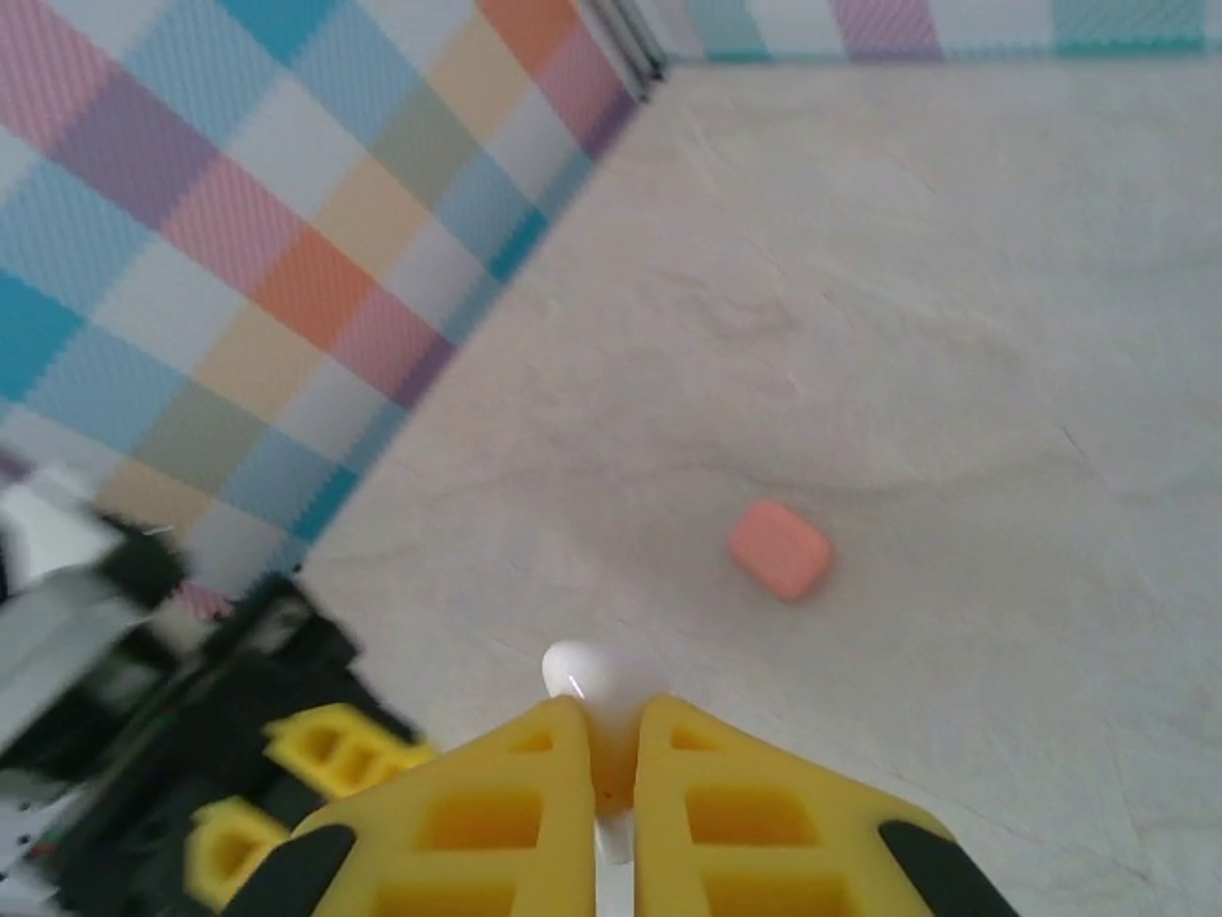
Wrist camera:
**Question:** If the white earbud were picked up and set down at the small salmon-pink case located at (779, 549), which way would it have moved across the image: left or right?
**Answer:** right

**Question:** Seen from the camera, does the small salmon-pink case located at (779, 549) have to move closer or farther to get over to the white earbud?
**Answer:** closer

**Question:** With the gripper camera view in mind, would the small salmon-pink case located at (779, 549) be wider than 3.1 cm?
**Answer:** yes

